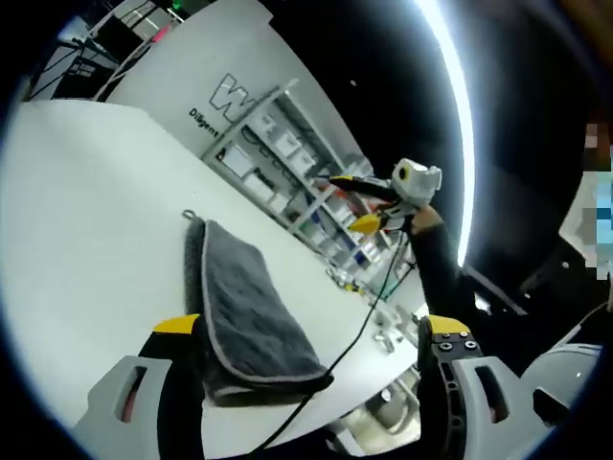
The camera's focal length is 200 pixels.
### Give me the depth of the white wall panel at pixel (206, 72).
roughly 1.74 meters

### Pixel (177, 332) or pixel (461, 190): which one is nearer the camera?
pixel (177, 332)

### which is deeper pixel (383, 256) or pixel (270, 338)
pixel (383, 256)

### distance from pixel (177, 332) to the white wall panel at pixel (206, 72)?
roughly 2.92 meters

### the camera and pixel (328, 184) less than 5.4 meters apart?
yes

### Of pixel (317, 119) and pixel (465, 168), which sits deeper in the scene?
pixel (317, 119)

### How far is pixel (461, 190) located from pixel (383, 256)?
roughly 2.92 meters

